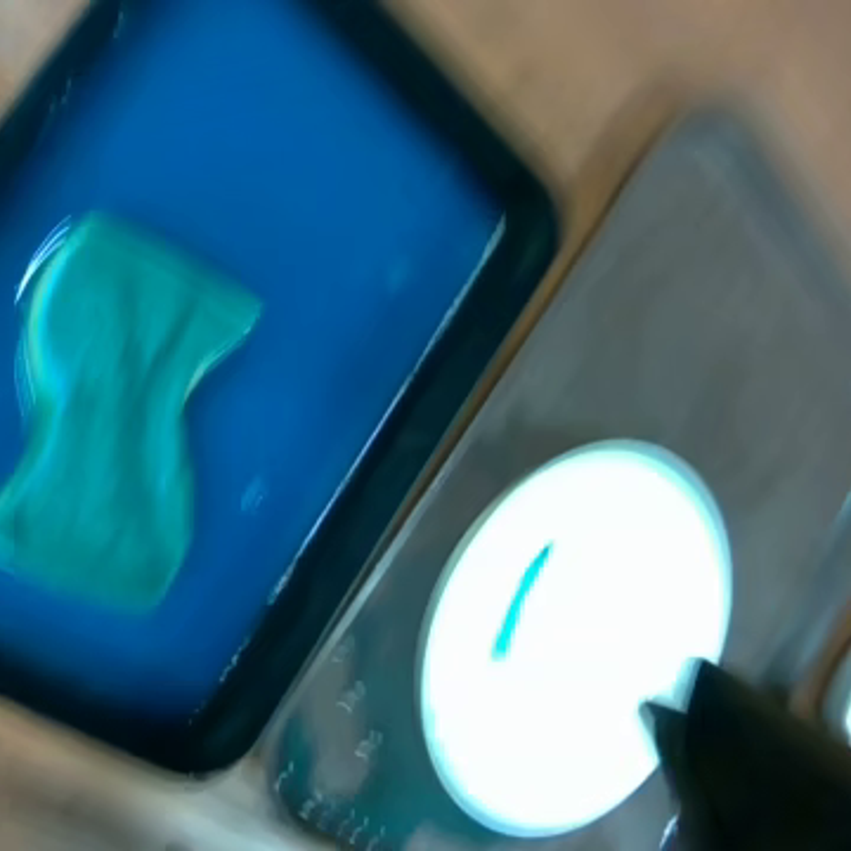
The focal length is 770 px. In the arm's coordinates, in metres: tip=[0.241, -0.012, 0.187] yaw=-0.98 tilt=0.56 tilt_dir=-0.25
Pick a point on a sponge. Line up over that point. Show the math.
Sponge: pixel (105, 405)
Going straight down, the gripper lands at: (91, 480)
Error right in the image ≈ 0.005 m
Error up in the image ≈ 0.025 m
Image right, in the arm's axes = (cos(yaw), sin(yaw)) = (cos(-0.98), sin(-0.98)) = (0.557, -0.830)
Image up, in the arm's axes = (-sin(yaw), cos(yaw)) = (0.830, 0.557)
Move = error right × image right + error up × image up = 0.005 × (0.557, -0.830) + 0.025 × (0.830, 0.557) = (0.024, 0.010) m
Target = tip + move = (0.241, -0.012) + (0.024, 0.010) = (0.265, -0.002) m
Length of the move = √(0.024² + 0.010²) = 0.026 m
Lined up already (within 0.02 m)? 0.026 ≥ 0.02, so no
